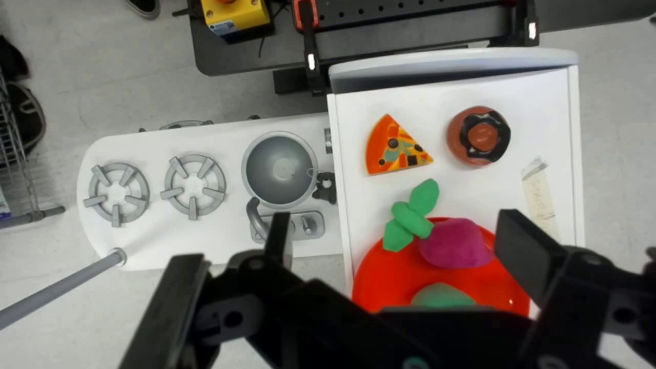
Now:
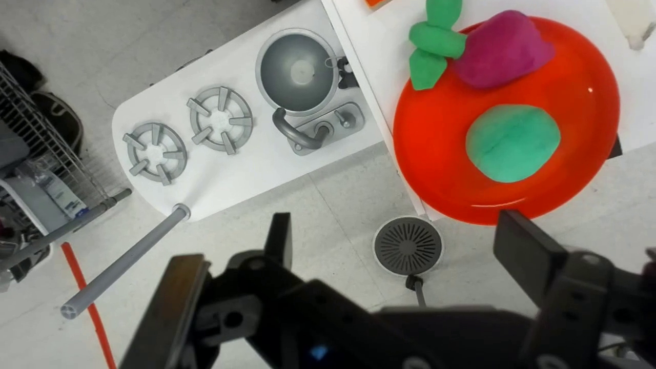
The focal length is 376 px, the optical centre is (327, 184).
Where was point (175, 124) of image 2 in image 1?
[149, 173]
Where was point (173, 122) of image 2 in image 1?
[148, 171]
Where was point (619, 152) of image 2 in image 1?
hidden
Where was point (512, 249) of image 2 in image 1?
on the gripper
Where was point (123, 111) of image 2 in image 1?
[104, 144]
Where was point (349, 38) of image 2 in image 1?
[344, 186]
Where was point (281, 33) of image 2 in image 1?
[278, 132]
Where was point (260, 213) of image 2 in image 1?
hidden
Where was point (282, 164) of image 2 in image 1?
[236, 244]
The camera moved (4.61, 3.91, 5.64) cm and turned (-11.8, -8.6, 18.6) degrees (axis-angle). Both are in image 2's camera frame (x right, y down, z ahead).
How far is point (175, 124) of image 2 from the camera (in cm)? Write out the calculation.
In image 1: (149, 173)
Lens distortion: small
With the camera's turn undone = (149, 173) rotated by (11.8, 8.6, -18.6) degrees = (205, 145)
Disparity in x = 205 − 175 = 30 px
Pixels from centre = 205 − 327 = -122 px
Depth = (focal length × move right − pixels from centre × move ahead) / disparity = (376 × 4.61 − (-122) × 5.64) / 30 = (1733.36 − (-688.08)) / 30 = 2421.44 / 30 = 80.7 cm
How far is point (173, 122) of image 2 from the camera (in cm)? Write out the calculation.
In image 1: (148, 171)
Lens distortion: small
With the camera's turn undone = (148, 171) rotated by (11.8, 8.6, -18.6) degrees = (203, 143)
Disparity in x = 203 − 173 = 30 px
Pixels from centre = 203 − 327 = -124 px
Depth = (focal length × move right − pixels from centre × move ahead) / disparity = (376 × 4.61 − (-124) × 5.64) / 30 = (1733.36 − (-699.36)) / 30 = 2432.72 / 30 = 81.1 cm
